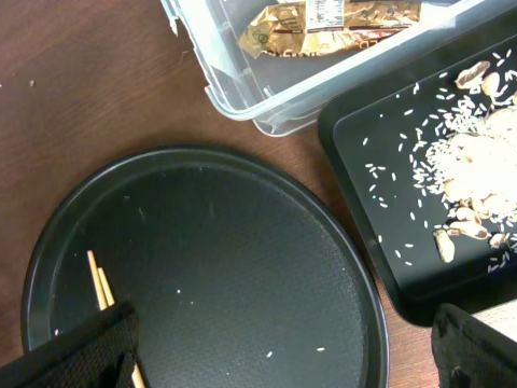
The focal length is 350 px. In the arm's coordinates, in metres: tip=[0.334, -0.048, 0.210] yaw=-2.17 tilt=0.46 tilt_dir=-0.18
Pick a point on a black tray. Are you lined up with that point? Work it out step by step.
Black tray: at (220, 246)
Going straight down, the gripper lands at: (332, 233)
Gap right in the picture ~ -0.104 m
Gap up in the picture ~ -0.016 m
Picture right, in the arm's axes = (cos(yaw), sin(yaw)) = (cos(-2.17), sin(-2.17)) = (-0.564, -0.826)
Picture up, in the arm's axes = (-sin(yaw), cos(yaw)) = (0.826, -0.564)
Move = gap right * picture right + gap up * picture up = -0.104 * (-0.564, -0.826) + (-0.016) * (0.826, -0.564) = (0.045, 0.095) m
New position = tip + move = (0.334, -0.048) + (0.045, 0.095) = (0.379, 0.047) m
Length of the move = sqrt(0.045**2 + 0.095**2) = 0.105 m
Lined up (within 0.02 m)? 0.105 >= 0.02, so no
